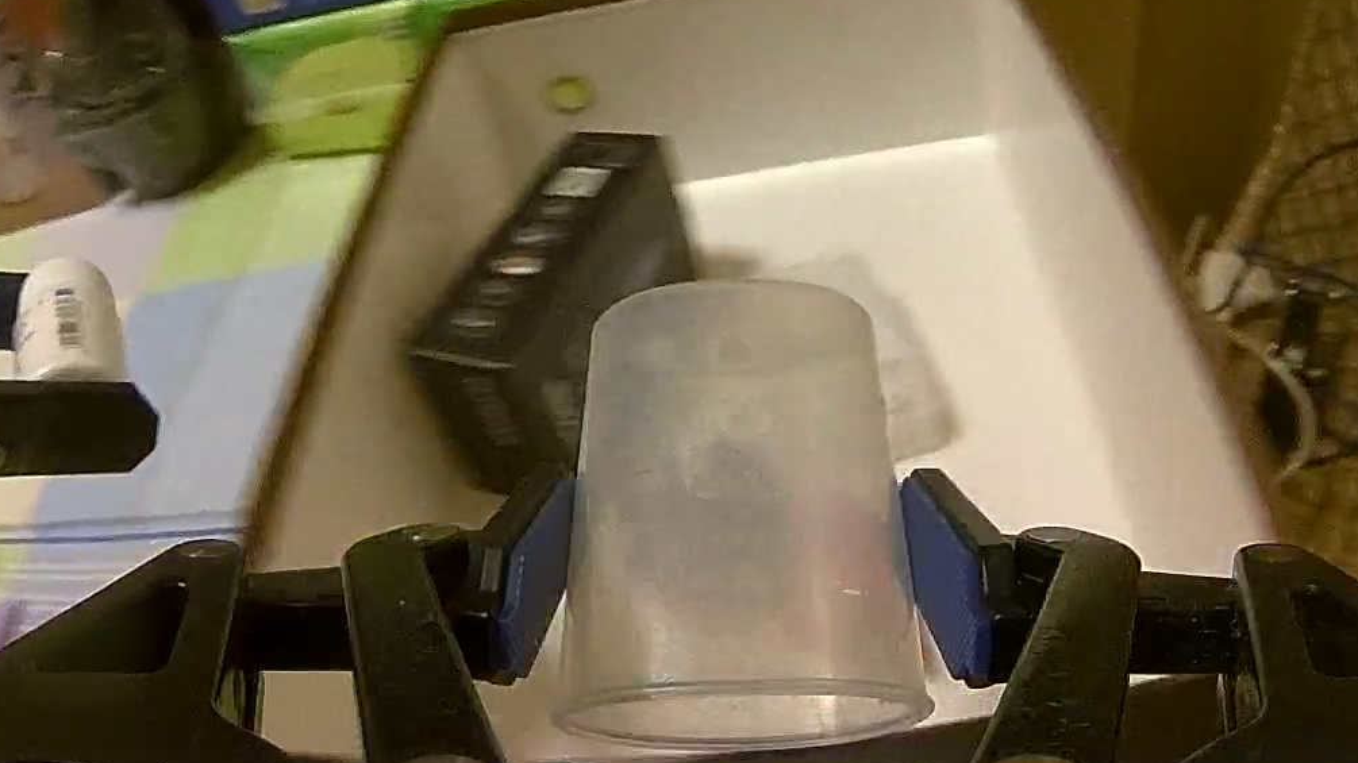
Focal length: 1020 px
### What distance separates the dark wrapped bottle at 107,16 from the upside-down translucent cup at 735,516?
568 millimetres

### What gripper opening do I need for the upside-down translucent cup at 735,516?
43 millimetres

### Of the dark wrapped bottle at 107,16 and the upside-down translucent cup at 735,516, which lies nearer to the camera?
the upside-down translucent cup

